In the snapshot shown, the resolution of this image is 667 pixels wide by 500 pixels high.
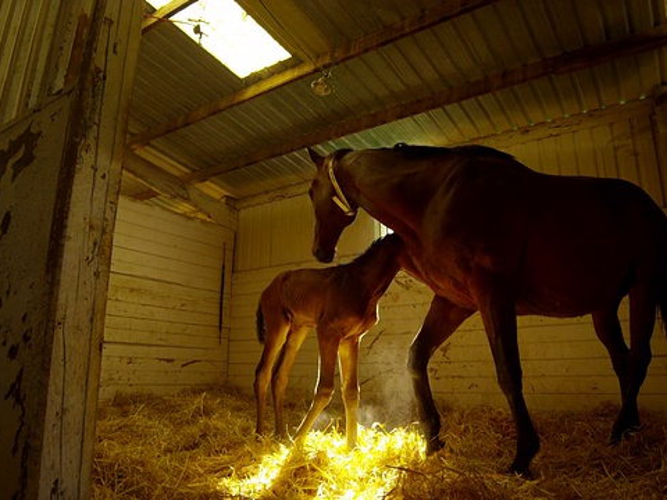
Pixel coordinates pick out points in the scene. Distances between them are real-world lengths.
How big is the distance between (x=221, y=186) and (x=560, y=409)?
664 cm

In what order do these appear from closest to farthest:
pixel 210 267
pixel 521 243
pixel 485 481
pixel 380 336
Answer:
1. pixel 485 481
2. pixel 521 243
3. pixel 380 336
4. pixel 210 267

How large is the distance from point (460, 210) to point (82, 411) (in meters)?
1.93

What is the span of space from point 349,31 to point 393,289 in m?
3.65

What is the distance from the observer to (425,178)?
9.28 ft

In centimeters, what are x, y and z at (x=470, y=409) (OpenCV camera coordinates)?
(163, 189, 536)

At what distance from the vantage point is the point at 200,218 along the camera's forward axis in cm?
852

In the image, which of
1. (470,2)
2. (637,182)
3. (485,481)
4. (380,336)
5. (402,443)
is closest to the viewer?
(485,481)

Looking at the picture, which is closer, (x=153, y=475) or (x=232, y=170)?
(x=153, y=475)

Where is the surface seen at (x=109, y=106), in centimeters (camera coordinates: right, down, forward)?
(-83, -53, 172)

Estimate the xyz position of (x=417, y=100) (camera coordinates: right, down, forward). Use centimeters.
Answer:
(99, -175, 531)

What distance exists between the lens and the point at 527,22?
14.2ft

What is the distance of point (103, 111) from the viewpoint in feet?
5.58

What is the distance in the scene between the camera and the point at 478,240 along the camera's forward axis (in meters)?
2.36

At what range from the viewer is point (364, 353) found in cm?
681

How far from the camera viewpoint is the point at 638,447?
2439 millimetres

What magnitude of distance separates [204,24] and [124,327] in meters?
4.57

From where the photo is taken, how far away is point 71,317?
1483mm

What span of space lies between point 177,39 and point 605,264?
4.59m

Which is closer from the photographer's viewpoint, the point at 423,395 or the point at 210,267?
the point at 423,395

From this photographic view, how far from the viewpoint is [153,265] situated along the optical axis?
770cm

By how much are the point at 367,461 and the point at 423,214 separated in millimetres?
1486

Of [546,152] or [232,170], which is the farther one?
[232,170]
